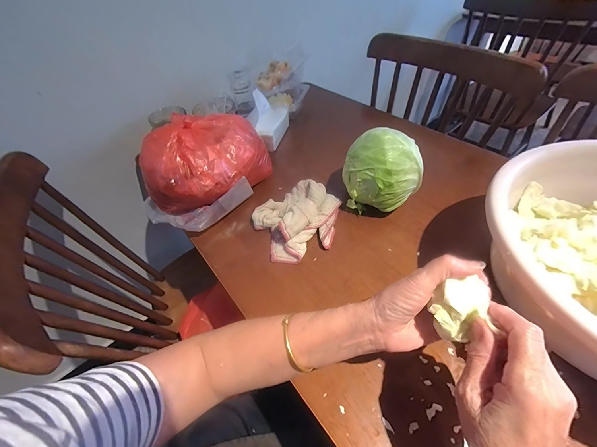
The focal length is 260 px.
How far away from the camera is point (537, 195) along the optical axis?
0.384 m

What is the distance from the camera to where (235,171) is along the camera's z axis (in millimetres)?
462

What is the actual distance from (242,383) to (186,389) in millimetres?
58

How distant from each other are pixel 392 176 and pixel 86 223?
716 millimetres

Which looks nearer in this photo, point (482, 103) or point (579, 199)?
point (579, 199)

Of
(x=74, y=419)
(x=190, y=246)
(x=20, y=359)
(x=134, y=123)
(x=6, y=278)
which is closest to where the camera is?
(x=74, y=419)

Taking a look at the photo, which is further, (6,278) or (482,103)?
(482,103)

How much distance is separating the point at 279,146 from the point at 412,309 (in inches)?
20.75

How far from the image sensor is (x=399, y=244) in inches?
16.67

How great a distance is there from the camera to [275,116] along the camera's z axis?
2.101 ft

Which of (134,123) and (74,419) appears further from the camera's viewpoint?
(134,123)

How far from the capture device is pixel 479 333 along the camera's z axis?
208mm

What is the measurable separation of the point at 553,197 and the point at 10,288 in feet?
2.584

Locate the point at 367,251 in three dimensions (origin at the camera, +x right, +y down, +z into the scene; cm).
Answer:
(11.4, 4.6, 42.0)

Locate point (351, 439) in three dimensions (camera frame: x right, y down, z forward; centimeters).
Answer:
(5.6, 23.0, 27.2)

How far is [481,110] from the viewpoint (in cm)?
64.3

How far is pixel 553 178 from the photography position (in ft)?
1.249

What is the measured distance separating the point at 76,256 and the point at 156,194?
8.87 inches

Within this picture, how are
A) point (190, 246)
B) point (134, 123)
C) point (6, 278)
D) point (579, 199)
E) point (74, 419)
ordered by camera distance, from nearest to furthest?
point (74, 419)
point (6, 278)
point (579, 199)
point (134, 123)
point (190, 246)

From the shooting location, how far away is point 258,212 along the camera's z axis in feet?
1.533

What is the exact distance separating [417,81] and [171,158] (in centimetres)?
69.0

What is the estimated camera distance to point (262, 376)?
11.10 inches

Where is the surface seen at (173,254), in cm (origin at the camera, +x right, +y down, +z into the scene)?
(-43.7, 10.9, 89.6)
